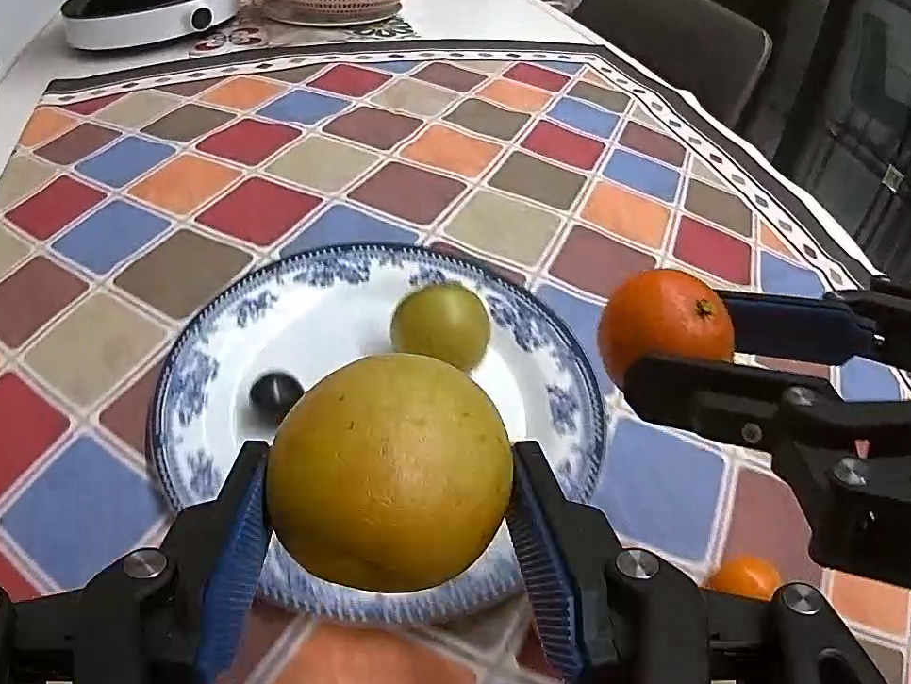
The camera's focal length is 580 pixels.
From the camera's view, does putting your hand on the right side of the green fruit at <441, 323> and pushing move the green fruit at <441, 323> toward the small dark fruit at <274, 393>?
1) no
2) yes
2) yes
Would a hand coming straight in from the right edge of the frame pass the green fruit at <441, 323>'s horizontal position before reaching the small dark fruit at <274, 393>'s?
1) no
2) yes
2) yes
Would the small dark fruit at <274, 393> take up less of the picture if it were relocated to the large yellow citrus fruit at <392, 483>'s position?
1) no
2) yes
1) no
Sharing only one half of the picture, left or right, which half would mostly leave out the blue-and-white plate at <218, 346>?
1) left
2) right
2) right
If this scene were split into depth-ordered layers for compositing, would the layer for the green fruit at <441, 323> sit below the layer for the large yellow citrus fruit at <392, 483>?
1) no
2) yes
2) yes
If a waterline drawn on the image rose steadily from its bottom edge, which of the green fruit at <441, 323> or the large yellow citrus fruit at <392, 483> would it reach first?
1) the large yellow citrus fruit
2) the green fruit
1) the large yellow citrus fruit
